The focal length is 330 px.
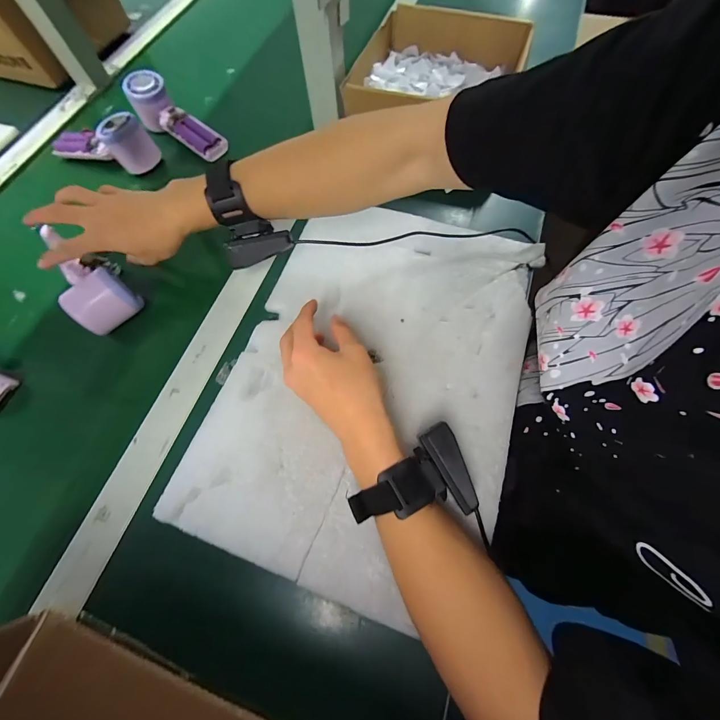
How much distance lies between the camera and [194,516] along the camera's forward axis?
0.29 metres

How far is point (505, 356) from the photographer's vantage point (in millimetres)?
331

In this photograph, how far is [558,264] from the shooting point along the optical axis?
395 millimetres

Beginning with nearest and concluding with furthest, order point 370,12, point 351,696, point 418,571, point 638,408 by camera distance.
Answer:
point 638,408 < point 418,571 < point 351,696 < point 370,12

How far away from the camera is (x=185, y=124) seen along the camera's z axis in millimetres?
479

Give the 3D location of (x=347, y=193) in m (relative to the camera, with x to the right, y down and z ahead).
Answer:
(-0.012, -0.155, 0.307)

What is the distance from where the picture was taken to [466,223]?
15.87 inches

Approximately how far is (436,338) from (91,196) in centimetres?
38.8

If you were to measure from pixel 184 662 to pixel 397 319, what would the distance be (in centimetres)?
34.8

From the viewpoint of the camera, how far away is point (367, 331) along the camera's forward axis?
1.175 ft

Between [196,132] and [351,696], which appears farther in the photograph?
[196,132]

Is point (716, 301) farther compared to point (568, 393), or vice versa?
point (568, 393)

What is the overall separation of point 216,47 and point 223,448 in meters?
0.75

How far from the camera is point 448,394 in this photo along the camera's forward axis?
0.33 meters

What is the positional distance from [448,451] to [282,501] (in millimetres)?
151

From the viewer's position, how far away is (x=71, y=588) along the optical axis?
279 mm

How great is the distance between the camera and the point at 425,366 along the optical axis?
0.34 meters

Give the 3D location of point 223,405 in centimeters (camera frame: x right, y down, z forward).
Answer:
(-13.5, 4.5, 32.6)

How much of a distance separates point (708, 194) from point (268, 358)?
339 mm

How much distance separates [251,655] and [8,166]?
2.358 ft

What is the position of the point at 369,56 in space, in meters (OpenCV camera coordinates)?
(0.014, -0.462, 0.502)

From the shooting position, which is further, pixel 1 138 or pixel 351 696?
pixel 1 138

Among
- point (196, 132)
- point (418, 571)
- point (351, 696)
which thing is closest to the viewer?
point (418, 571)
